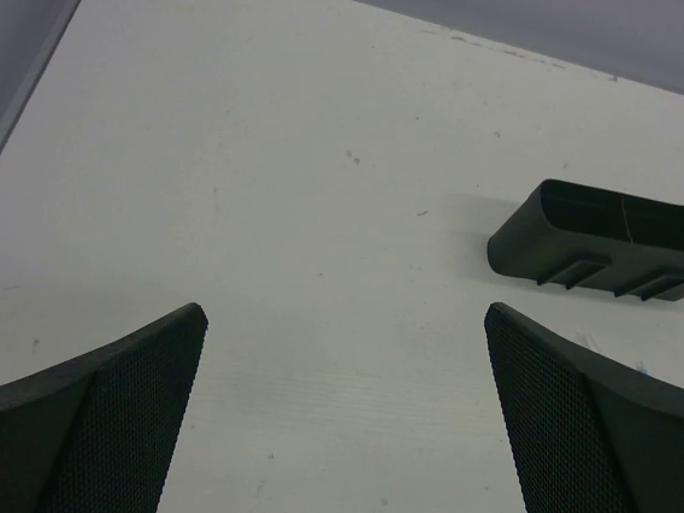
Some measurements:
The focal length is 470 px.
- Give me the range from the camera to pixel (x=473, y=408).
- Approx. 396 millimetres.
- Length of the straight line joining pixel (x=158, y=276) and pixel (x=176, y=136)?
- Approx. 142 millimetres.
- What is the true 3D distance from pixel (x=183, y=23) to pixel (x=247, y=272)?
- Approx. 297 millimetres.
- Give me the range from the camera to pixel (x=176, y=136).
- Approx. 450 millimetres.
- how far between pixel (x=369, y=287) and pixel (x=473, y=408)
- Approx. 139 millimetres.
